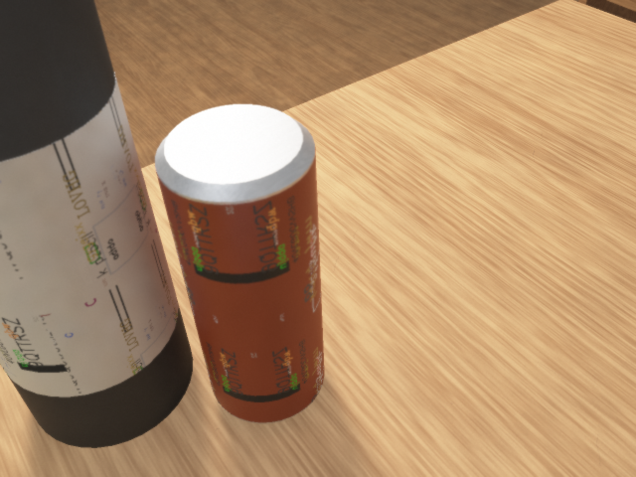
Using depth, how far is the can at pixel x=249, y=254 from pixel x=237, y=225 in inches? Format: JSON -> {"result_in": 0.5}
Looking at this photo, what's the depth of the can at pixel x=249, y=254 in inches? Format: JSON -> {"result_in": 8.0}
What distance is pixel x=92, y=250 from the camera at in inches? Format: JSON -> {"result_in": 8.1}
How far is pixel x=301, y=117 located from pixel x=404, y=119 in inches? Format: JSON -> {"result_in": 3.0}
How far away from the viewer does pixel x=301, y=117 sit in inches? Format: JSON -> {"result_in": 18.2}
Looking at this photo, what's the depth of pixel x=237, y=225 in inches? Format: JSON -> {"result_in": 7.6}
